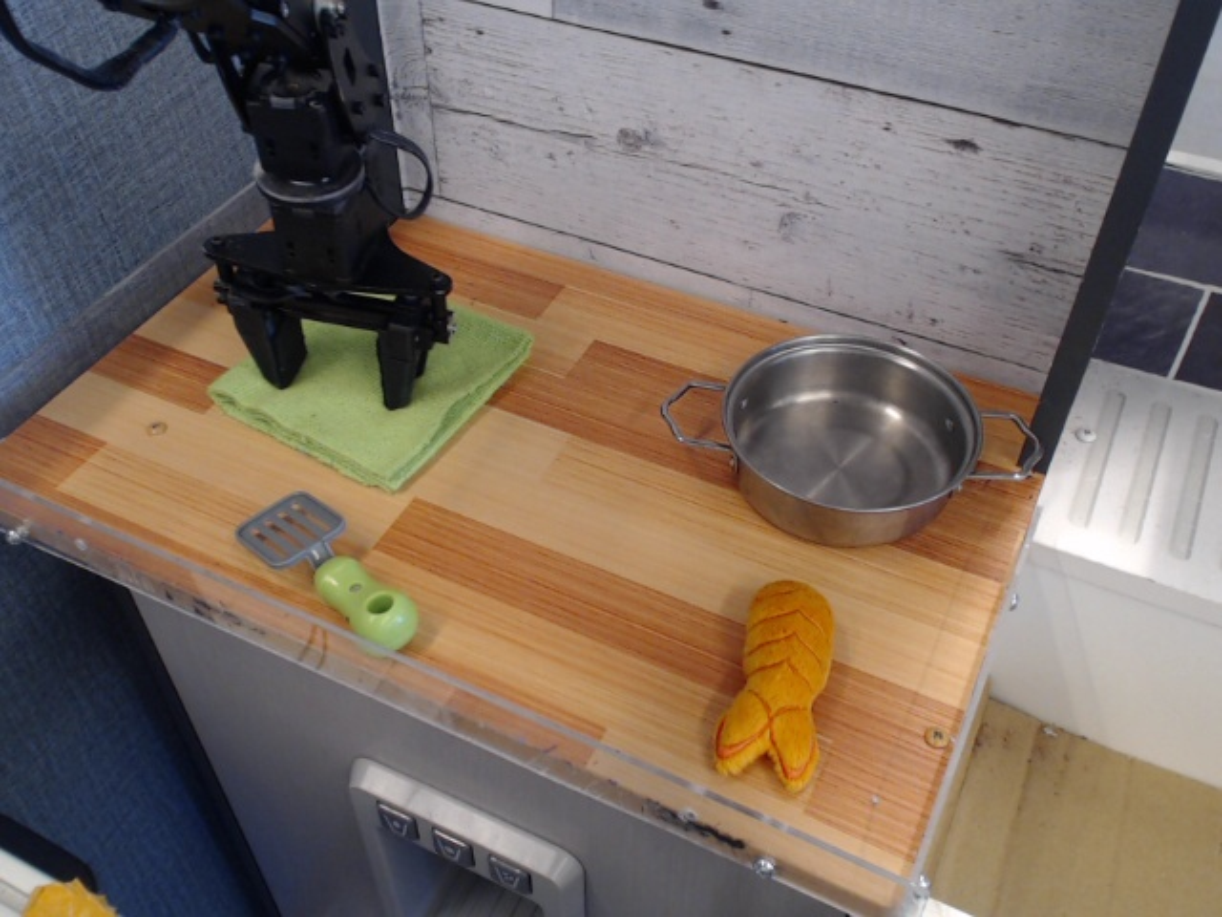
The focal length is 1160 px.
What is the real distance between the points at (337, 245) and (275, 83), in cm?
6.2
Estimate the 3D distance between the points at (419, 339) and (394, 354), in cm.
1.2
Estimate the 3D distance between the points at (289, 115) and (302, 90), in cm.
1.1
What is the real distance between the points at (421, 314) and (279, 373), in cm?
7.6
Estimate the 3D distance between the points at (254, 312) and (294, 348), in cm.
4.0
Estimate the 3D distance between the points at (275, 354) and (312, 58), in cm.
15.3
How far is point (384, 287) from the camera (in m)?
0.459
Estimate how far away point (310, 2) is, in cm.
36.6
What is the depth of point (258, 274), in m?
0.478
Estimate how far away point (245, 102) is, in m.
0.414
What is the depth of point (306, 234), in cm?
44.2
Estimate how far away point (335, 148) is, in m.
0.416
